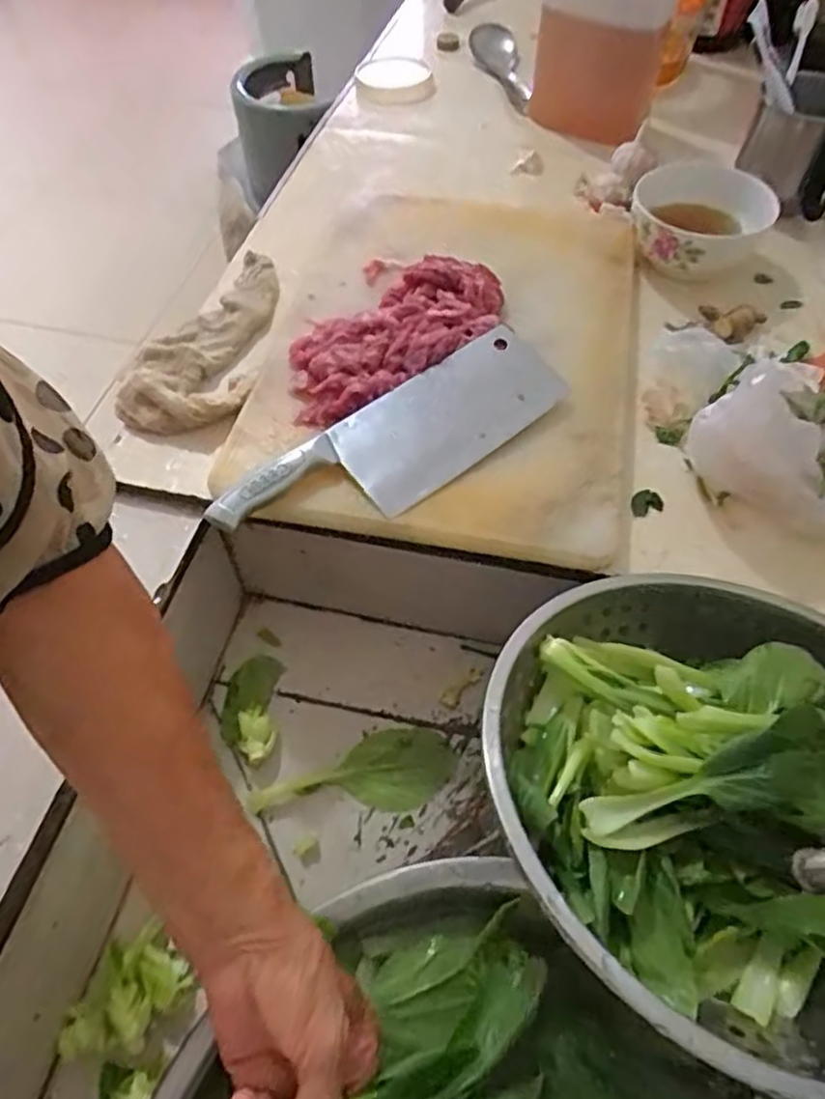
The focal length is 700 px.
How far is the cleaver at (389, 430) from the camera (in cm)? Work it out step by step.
Edges: (225, 531), (533, 349)
Actual size ≈ 27.1 cm
Apparent size = √((533 − 225)² + (531 − 349)²) = 358 px
Depth = focal length × actual size / apparent size = 700 × 27.1 / 358 = 53.0 cm
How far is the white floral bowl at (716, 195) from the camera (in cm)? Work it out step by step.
Edges: (630, 214), (779, 214)
Actual size ≈ 15.2 cm
Apparent size = 779 − 630 = 149 px
Depth = focal length × actual size / apparent size = 700 × 15.2 / 149 = 71.4 cm
